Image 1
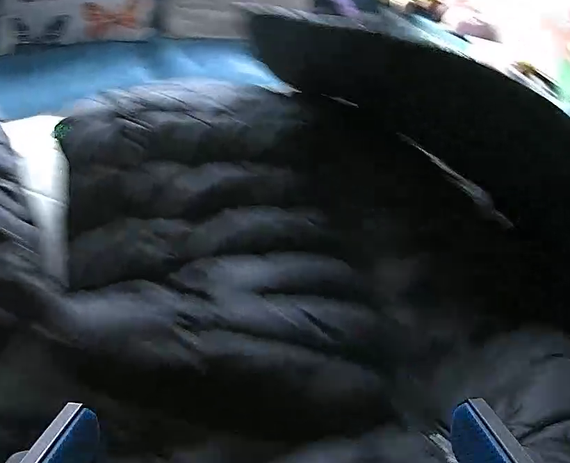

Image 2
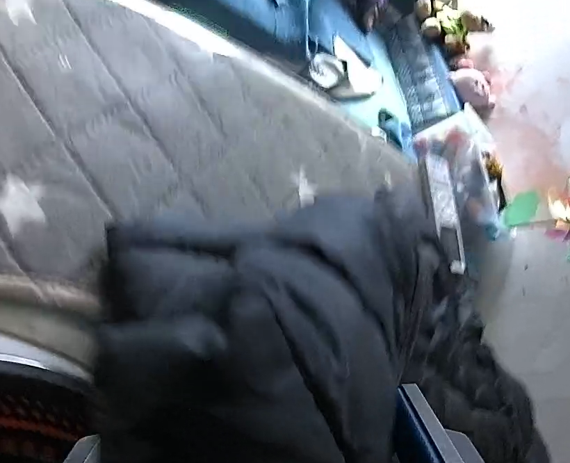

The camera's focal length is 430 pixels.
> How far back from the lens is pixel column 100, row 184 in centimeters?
23.6
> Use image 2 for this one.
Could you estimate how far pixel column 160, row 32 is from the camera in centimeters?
29.9
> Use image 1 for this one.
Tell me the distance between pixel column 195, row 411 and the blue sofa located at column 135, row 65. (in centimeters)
139.6
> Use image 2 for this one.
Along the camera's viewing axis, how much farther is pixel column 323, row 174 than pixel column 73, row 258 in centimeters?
20.3
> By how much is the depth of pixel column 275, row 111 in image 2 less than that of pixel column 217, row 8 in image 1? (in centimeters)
126.1
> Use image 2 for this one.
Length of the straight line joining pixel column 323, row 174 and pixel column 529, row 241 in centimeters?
134.0
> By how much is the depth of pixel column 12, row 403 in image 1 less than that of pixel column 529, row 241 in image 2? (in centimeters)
128.5
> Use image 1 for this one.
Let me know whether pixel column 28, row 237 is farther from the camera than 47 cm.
no
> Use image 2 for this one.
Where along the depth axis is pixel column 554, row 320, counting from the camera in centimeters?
130.1
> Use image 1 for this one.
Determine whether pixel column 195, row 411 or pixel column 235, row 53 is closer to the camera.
pixel column 195, row 411
